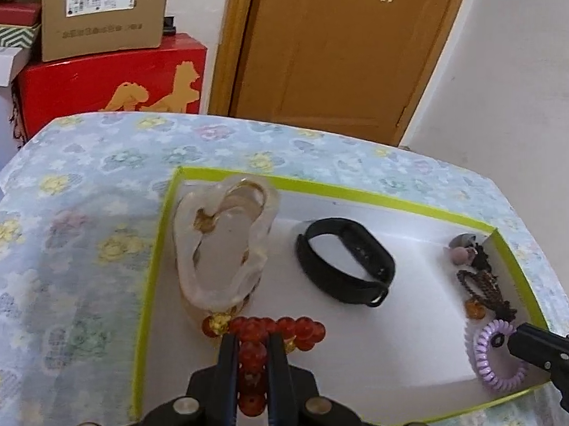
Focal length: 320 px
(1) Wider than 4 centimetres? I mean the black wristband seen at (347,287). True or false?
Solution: true
